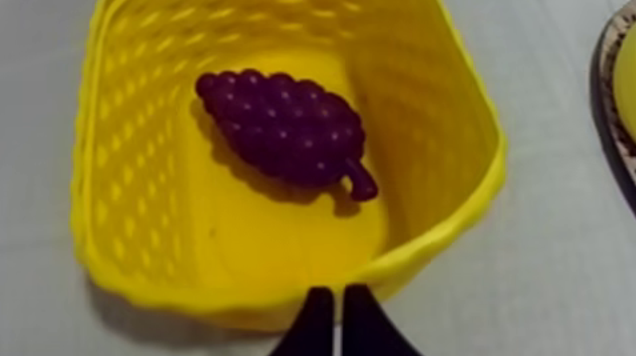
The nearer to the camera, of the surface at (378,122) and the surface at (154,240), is the surface at (154,240).
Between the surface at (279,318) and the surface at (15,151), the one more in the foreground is the surface at (279,318).
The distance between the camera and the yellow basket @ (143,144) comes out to 0.30 metres.
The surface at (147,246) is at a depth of 0.27 metres.
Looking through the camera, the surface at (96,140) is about 0.25 metres away.
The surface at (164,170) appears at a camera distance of 0.32 metres.
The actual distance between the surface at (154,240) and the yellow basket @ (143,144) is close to 0.06 metres.
